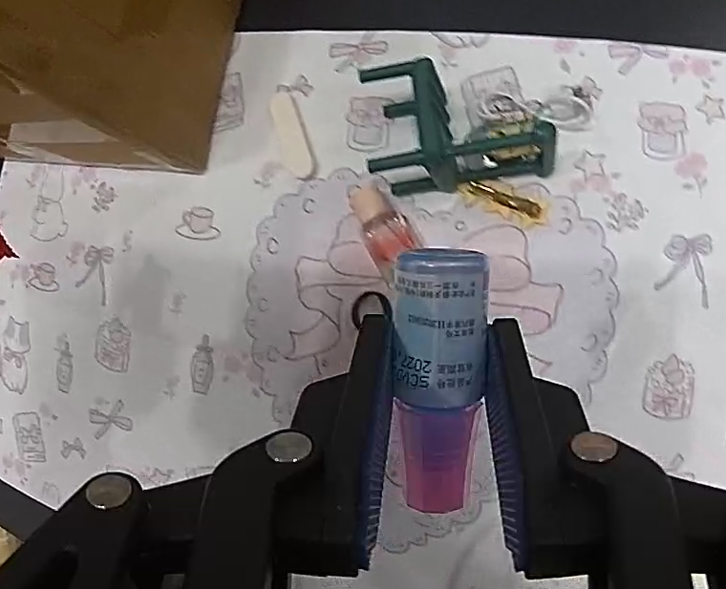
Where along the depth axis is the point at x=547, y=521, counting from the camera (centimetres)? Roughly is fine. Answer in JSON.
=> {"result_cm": 7}
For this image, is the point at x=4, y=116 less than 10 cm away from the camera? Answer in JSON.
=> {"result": false}
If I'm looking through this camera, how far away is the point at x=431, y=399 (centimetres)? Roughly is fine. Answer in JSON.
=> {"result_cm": 12}
